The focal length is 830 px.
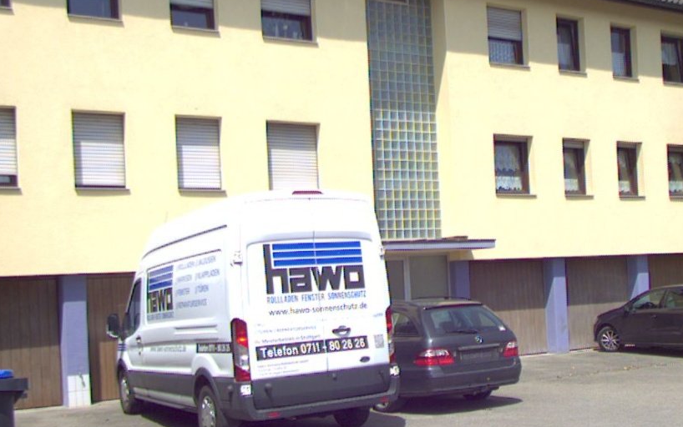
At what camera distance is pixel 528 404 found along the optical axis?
36.0ft

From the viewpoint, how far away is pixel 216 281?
896 cm

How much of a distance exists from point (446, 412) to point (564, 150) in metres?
10.0

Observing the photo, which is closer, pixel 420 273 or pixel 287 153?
pixel 287 153

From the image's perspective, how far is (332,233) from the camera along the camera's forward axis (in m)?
9.14

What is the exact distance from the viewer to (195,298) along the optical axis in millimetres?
9488

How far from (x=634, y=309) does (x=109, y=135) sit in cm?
1139

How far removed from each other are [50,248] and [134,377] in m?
2.85

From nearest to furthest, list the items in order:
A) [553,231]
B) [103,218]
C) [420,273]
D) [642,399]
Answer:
[642,399] → [103,218] → [420,273] → [553,231]

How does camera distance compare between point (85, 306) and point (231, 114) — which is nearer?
point (85, 306)

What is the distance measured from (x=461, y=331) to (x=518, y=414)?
1330 mm

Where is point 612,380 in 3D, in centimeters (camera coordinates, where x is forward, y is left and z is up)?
(1318, -435, -259)

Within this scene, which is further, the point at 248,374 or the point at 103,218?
the point at 103,218

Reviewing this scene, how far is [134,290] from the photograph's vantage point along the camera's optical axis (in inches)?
476

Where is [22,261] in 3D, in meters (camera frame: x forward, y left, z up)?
(13.15, 5.08, -0.74)

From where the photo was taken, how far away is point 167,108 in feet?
47.8

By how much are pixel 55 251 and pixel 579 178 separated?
12051 mm

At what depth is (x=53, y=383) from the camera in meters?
13.6

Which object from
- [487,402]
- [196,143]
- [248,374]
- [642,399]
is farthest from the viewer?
[196,143]

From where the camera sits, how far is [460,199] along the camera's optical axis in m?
17.5

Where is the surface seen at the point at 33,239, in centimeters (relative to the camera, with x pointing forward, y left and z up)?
(1328, 494, -41)

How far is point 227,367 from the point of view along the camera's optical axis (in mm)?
8675

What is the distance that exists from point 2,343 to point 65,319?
104 cm
